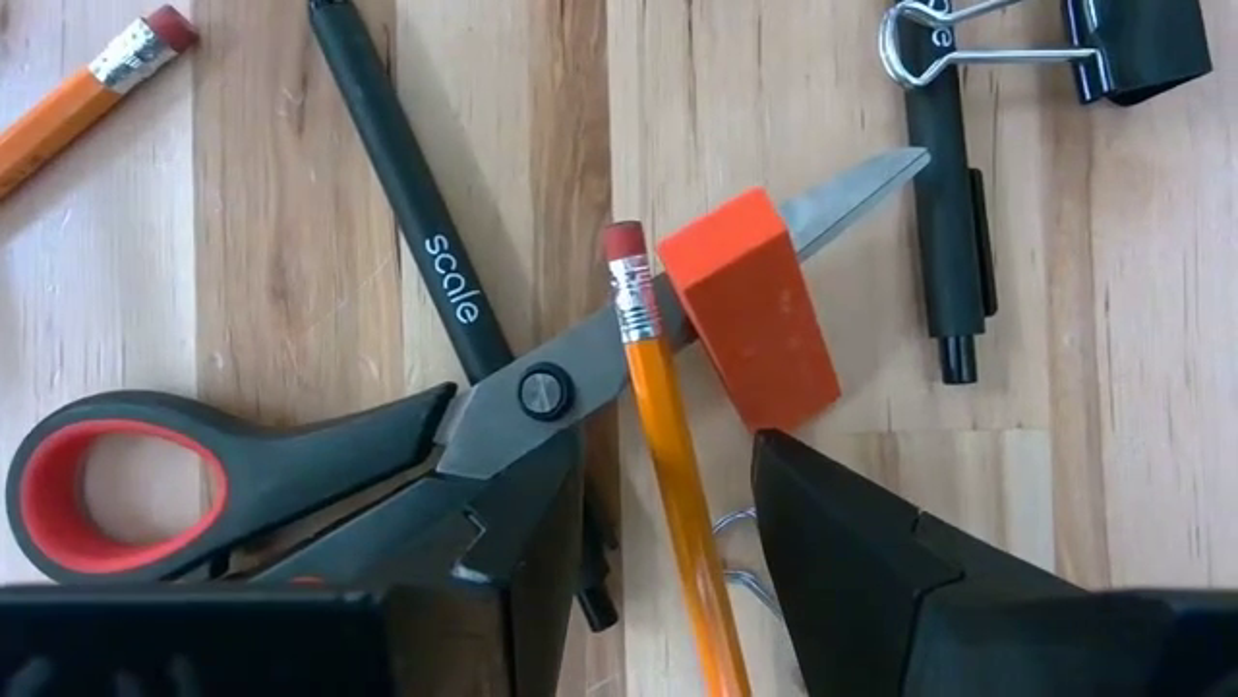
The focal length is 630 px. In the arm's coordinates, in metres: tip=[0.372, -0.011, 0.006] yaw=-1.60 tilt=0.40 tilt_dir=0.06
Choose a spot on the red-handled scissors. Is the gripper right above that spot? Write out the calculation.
Red-handled scissors: pixel (291, 455)
Where the gripper would land: (681, 463)
Offset right in the picture: about -0.074 m
Offset up in the picture: about 0.001 m
Picture right, in the arm's axes = (cos(yaw), sin(yaw)) = (cos(-1.60), sin(-1.60)) = (-0.029, -1.000)
Picture up, in the arm's axes = (-sin(yaw), cos(yaw)) = (1.000, -0.029)
Move = offset right * picture right + offset up * picture up = -0.074 * (-0.029, -1.000) + 0.001 * (1.000, -0.029) = (0.003, 0.074) m
New position = tip + move = (0.372, -0.011) + (0.003, 0.074) = (0.375, 0.063) m
Length of the move = sqrt(0.003^2 + 0.074^2) = 0.074 m
Lined up (within 0.02 m)? 0.074 >= 0.02, so no
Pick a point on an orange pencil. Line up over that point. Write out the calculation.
Orange pencil: pixel (666, 436)
Where the gripper would land: (681, 463)
Offset right in the picture: about -0.003 m
Offset up in the picture: about 0.005 m
Picture right, in the arm's axes = (cos(yaw), sin(yaw)) = (cos(-1.60), sin(-1.60)) = (-0.029, -1.000)
Picture up, in the arm's axes = (-sin(yaw), cos(yaw)) = (1.000, -0.029)
Move = offset right * picture right + offset up * picture up = -0.003 * (-0.029, -1.000) + 0.005 * (1.000, -0.029) = (0.005, 0.003) m
New position = tip + move = (0.372, -0.011) + (0.005, 0.003) = (0.377, -0.008) m
Length of the move = sqrt(0.005^2 + 0.003^2) = 0.006 m
Lined up already (within 0.02 m)? 0.006 < 0.02, so yes
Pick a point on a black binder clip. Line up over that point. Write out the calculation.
Black binder clip: pixel (1084, 35)
Where the gripper would land: (681, 463)
Offset right in the picture: about 0.077 m
Offset up in the picture: about 0.080 m
Picture right, in the arm's axes = (cos(yaw), sin(yaw)) = (cos(-1.60), sin(-1.60)) = (-0.029, -1.000)
Picture up, in the arm's axes = (-sin(yaw), cos(yaw)) = (1.000, -0.029)
Move = offset right * picture right + offset up * picture up = 0.077 * (-0.029, -1.000) + 0.080 * (1.000, -0.029) = (0.078, -0.079) m
New position = tip + move = (0.372, -0.011) + (0.078, -0.079) = (0.450, -0.090) m
Length of the move = sqrt(0.078^2 + (-0.079)^2) = 0.111 m
Lined up already (within 0.02 m)? 0.111 >= 0.02, so no
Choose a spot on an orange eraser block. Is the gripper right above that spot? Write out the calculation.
Orange eraser block: pixel (751, 308)
Where the gripper would land: (681, 463)
Offset right in the picture: about 0.011 m
Offset up in the picture: about 0.027 m
Picture right, in the arm's axes = (cos(yaw), sin(yaw)) = (cos(-1.60), sin(-1.60)) = (-0.029, -1.000)
Picture up, in the arm's axes = (-sin(yaw), cos(yaw)) = (1.000, -0.029)
Move = offset right * picture right + offset up * picture up = 0.011 * (-0.029, -1.000) + 0.027 * (1.000, -0.029) = (0.027, -0.012) m
New position = tip + move = (0.372, -0.011) + (0.027, -0.012) = (0.399, -0.023) m
Length of the move = sqrt(0.027^2 + (-0.012)^2) = 0.030 m
Lined up (within 0.02 m)? 0.030 >= 0.02, so no
